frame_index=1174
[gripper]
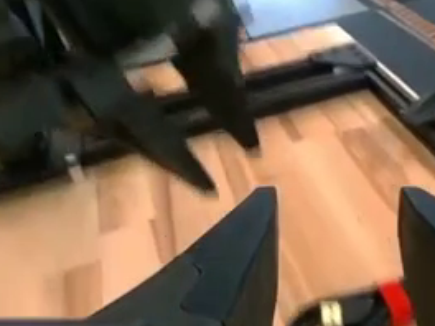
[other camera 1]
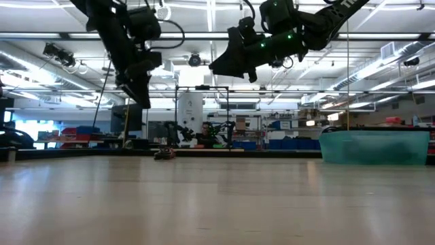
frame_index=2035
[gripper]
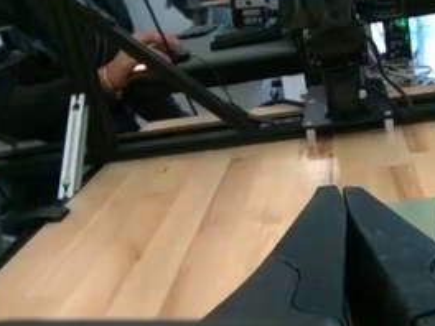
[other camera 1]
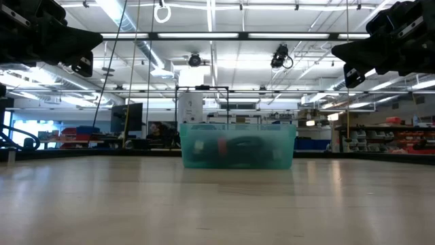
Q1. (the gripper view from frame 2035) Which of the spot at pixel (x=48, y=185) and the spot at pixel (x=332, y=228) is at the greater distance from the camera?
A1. The spot at pixel (x=48, y=185), by depth.

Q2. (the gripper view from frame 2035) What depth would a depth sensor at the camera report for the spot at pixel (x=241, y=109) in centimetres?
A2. The camera is 75.5 cm from the spot at pixel (x=241, y=109).

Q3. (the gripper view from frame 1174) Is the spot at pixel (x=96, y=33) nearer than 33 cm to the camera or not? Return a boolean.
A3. True

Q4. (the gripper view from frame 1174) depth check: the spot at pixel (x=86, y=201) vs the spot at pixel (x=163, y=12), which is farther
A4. The spot at pixel (x=86, y=201) is farther.

